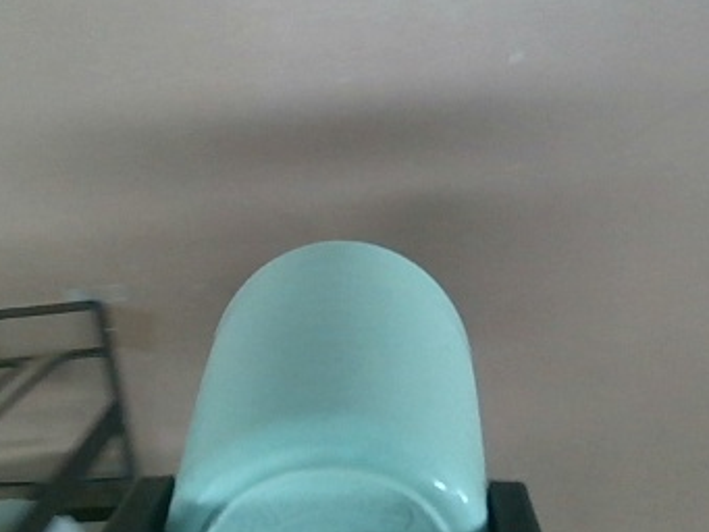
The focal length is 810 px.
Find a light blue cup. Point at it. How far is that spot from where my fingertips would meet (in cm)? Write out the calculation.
Where the fingertips would meet: at (336, 520), depth ≈ 16.4 cm
Light blue cup: at (327, 524), depth ≈ 13.2 cm
Forward = object depth − fingertip depth = 13.2 − 16.4 = -3.2 cm
Right of the fingertips ≈ 0.1 cm
Down from the fingertips ≈ -1.1 cm
Total distance = √(forward² + right² + down²) = √((-3.2)² + 0.1² + (-1.1)²) = 3.4 cm
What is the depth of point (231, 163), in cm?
42.3
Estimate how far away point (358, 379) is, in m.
0.15
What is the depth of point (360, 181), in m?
0.43
